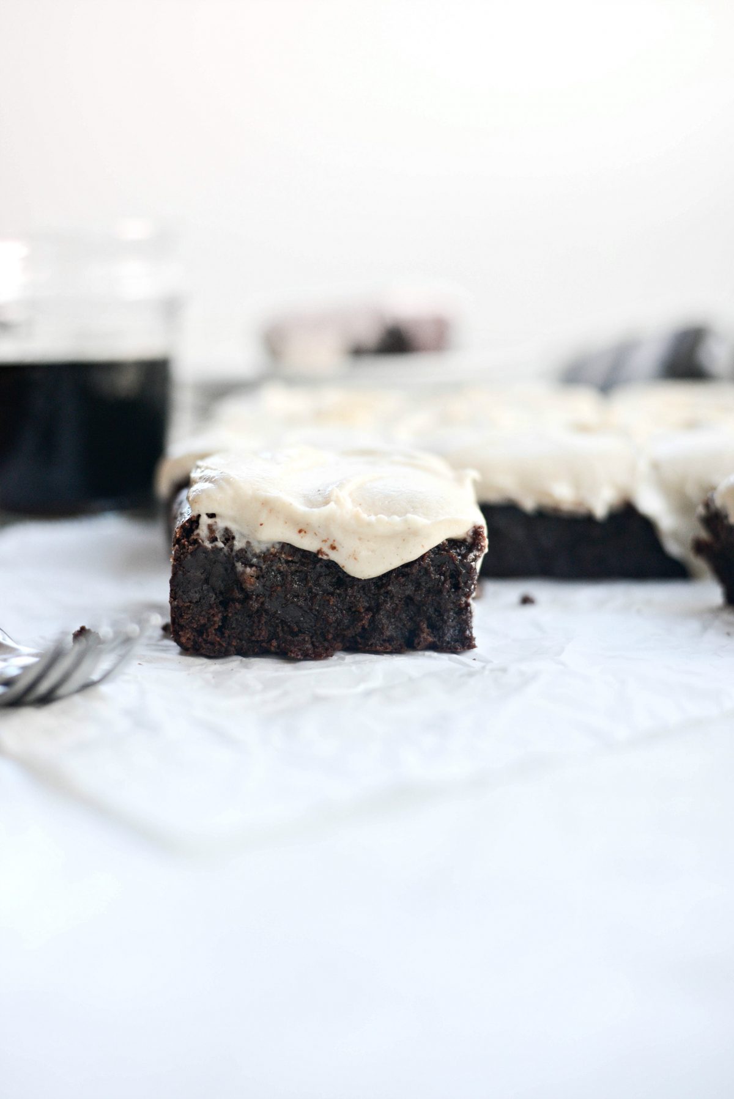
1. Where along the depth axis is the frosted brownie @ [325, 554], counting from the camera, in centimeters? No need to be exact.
30
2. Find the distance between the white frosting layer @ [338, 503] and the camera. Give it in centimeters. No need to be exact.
30
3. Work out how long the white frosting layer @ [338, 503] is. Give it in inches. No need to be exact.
2
